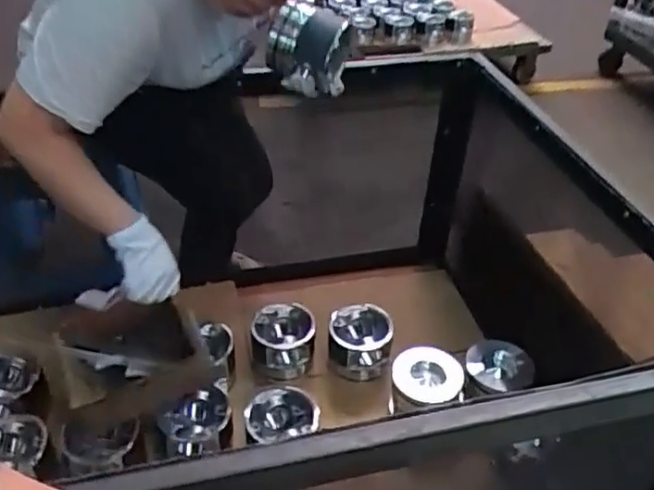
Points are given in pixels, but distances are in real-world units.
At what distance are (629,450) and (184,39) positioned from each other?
2.611ft

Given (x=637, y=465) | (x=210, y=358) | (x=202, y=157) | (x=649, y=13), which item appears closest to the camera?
(x=637, y=465)

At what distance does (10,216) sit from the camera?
4.817 feet

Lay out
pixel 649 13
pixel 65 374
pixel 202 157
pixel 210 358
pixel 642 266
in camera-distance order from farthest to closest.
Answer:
pixel 649 13, pixel 642 266, pixel 202 157, pixel 210 358, pixel 65 374

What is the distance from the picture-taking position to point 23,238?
1.528 m

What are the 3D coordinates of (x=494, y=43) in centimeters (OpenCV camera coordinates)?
(65.5, -78.7, 253.9)

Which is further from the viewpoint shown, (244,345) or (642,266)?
(642,266)

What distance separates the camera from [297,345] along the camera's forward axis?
113.6 centimetres

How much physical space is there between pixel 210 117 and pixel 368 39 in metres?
1.630

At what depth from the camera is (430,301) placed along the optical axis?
136.4 centimetres

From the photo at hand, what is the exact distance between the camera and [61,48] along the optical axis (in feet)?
3.164

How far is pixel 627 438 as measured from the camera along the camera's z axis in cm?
72.6

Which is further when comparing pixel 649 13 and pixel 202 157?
pixel 649 13

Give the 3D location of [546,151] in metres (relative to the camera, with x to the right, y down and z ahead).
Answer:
(0.374, -0.160, 1.108)

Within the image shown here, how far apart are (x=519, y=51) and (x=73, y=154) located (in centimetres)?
218.8

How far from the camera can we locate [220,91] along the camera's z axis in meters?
1.042

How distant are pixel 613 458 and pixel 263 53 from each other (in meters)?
0.781

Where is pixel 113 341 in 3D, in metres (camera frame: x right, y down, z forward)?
(-0.334, 0.151, 1.014)

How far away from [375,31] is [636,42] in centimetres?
105.6

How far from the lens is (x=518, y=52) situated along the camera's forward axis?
2.645 meters

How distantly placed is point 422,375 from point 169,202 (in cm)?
63.1

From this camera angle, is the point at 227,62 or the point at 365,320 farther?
the point at 365,320

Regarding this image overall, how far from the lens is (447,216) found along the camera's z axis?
144.6cm
